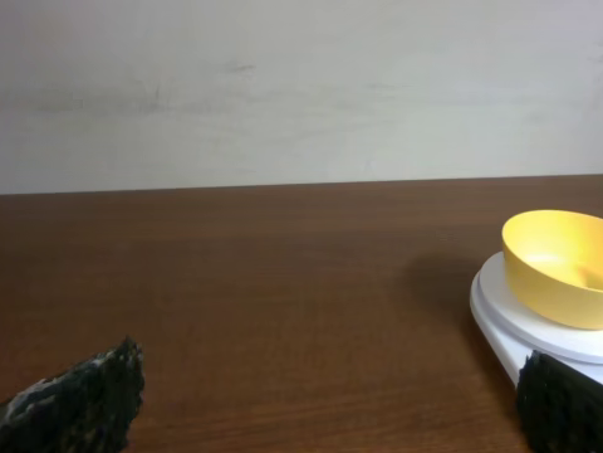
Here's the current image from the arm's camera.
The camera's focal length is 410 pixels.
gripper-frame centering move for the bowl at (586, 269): Right 0.222 metres; down 0.120 metres.
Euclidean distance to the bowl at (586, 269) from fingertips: 0.346 metres.
